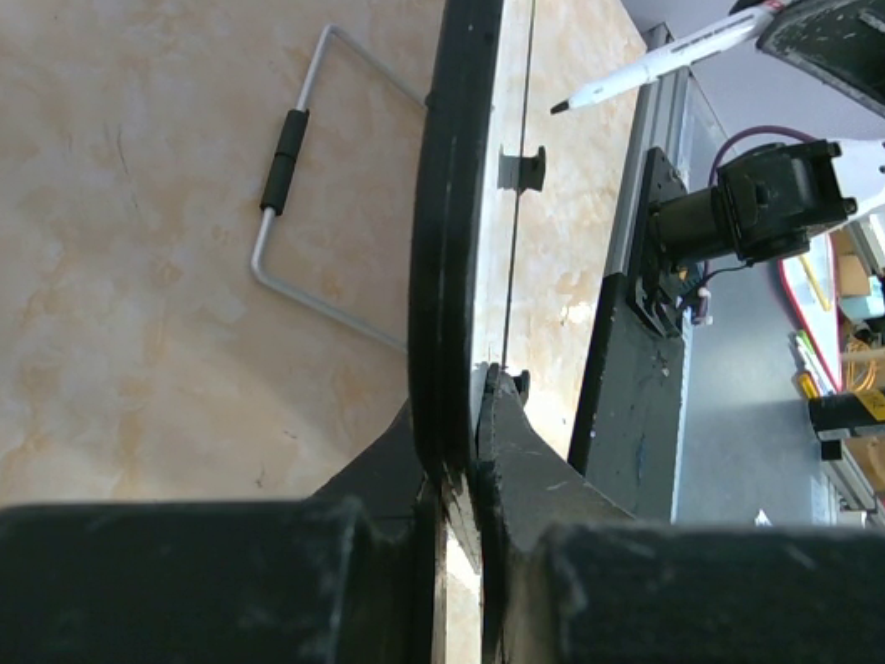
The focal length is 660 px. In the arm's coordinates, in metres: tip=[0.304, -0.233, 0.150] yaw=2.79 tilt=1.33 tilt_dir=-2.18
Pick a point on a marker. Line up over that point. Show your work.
Marker: at (746, 24)
Where the gripper would land: (194, 448)
Error right in the picture ≈ 0.090 m
Error up in the picture ≈ 0.134 m
Picture right, in the arm's axes = (cos(yaw), sin(yaw)) = (cos(2.79), sin(2.79)) = (-0.939, 0.344)
Picture up, in the arm's axes = (-sin(yaw), cos(yaw)) = (-0.344, -0.939)
Move = error right × picture right + error up × picture up = 0.090 × (-0.939, 0.344) + 0.134 × (-0.344, -0.939) = (-0.131, -0.095) m
New position = tip + move = (0.304, -0.233) + (-0.131, -0.095) = (0.173, -0.328) m
Distance to move = √((-0.131)² + (-0.095)²) = 0.162 m
Lined up before the move (within 0.02 m)? 0.162 ≥ 0.02, so no
